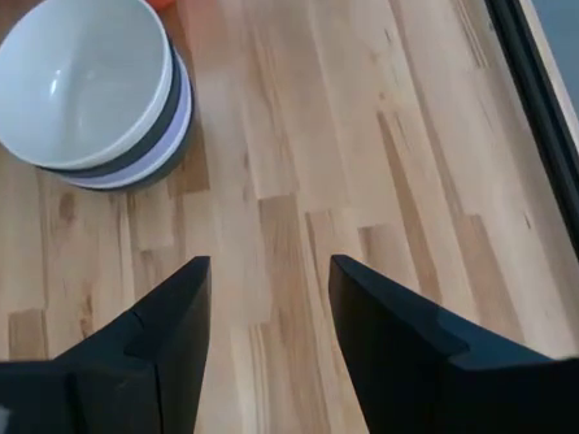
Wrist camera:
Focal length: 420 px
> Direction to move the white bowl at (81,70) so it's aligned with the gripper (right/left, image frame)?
right
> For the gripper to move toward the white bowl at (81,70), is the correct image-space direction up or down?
up
